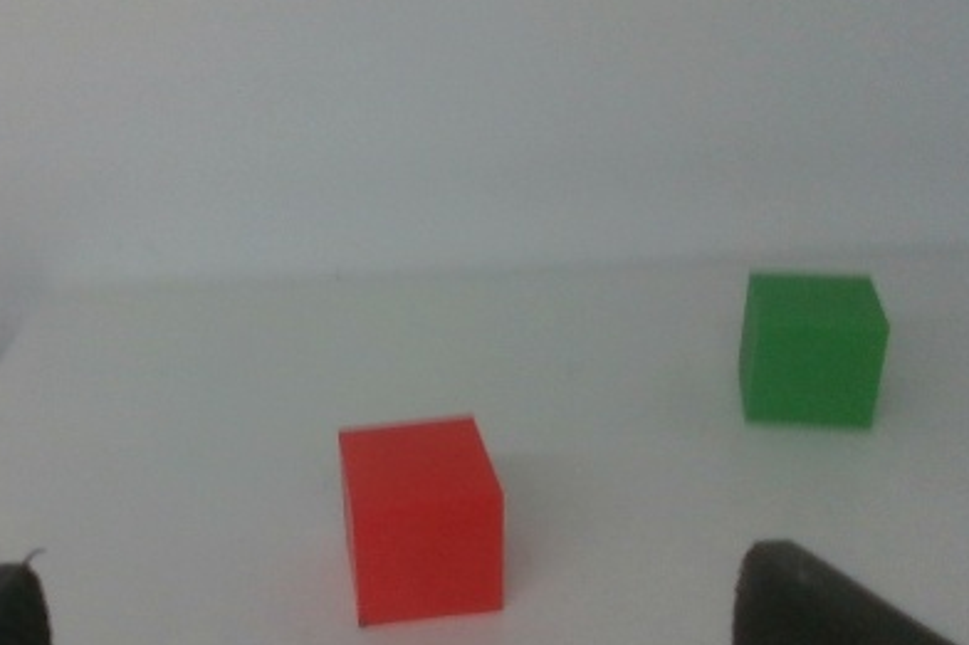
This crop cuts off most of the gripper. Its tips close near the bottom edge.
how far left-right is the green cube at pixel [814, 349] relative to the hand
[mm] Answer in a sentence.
Measured left/right from the fingertips, the green cube at pixel [814, 349] sits 184 millimeters to the right.

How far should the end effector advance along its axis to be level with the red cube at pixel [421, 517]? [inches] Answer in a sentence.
Counting only the direction the gripper points, the red cube at pixel [421, 517] is ahead of the jaw tips by 8.6 inches.

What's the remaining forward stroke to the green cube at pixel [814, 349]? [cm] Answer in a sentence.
The approach depth from the fingertips to the green cube at pixel [814, 349] is about 32.4 centimeters.

